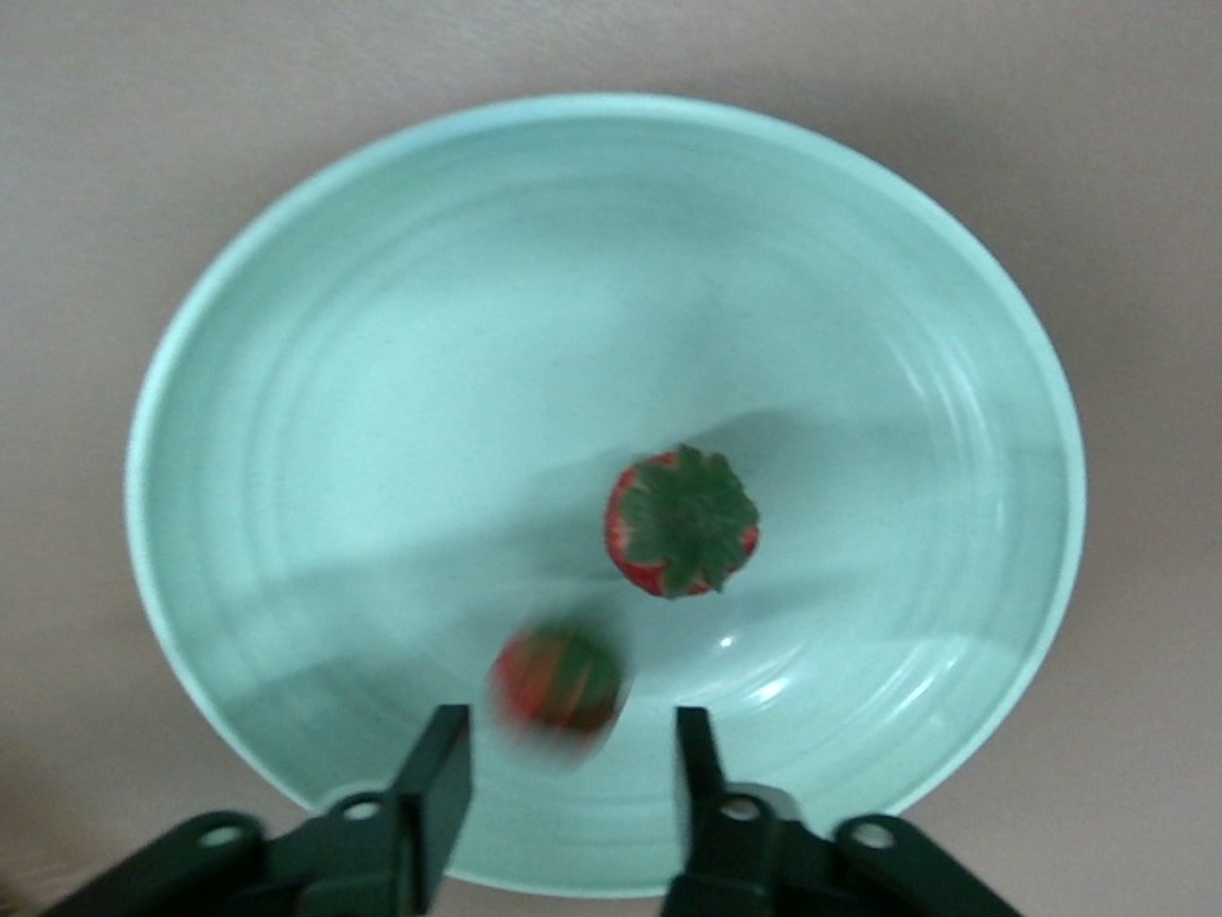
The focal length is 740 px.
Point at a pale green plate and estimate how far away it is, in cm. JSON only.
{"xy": [361, 381], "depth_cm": 15.4}
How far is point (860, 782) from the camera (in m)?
0.192
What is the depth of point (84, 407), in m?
0.164
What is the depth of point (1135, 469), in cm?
17.4
